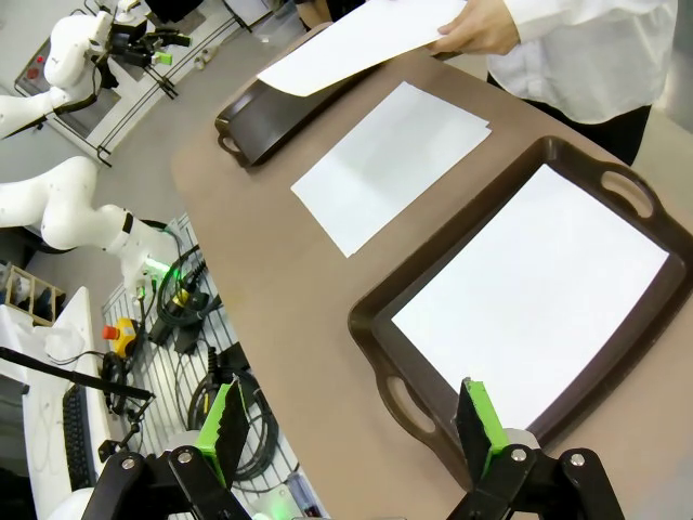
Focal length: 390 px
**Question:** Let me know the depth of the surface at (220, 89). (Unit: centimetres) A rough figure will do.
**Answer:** 302 centimetres

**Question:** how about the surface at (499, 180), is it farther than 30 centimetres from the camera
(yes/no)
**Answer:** Yes

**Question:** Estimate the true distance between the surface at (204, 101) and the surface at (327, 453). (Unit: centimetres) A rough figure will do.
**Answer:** 336 centimetres

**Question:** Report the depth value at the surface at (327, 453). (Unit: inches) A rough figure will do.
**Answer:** 18 inches

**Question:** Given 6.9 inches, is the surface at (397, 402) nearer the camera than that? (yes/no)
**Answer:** No

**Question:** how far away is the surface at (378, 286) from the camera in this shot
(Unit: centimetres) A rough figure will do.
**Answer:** 50 centimetres

